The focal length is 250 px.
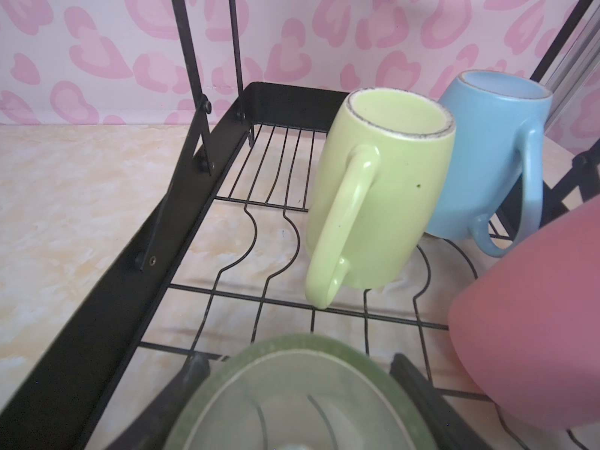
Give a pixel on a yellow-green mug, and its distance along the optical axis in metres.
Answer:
[375, 195], 0.128 metres

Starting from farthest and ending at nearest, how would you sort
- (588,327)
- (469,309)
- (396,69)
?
(396,69), (469,309), (588,327)

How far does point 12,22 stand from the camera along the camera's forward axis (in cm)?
30.1

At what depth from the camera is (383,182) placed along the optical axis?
124 millimetres

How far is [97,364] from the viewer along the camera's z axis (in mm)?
122

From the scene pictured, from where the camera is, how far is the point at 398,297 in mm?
185

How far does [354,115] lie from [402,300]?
0.13m

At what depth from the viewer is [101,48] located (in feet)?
1.08

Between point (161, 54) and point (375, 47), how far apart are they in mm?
307

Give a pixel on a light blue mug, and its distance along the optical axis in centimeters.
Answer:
(492, 156), 16.8 centimeters

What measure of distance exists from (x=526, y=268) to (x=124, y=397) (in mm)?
219

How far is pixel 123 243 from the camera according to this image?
225mm

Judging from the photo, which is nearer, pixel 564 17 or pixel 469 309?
pixel 469 309

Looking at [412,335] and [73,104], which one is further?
[73,104]

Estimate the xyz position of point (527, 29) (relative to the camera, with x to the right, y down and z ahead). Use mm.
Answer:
(351, -282, 388)

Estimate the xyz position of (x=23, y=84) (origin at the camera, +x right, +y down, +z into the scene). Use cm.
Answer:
(-38.2, -18.2, 34.3)

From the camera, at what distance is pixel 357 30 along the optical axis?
14.11 inches

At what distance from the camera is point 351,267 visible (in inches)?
6.53

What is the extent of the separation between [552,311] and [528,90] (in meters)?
0.14
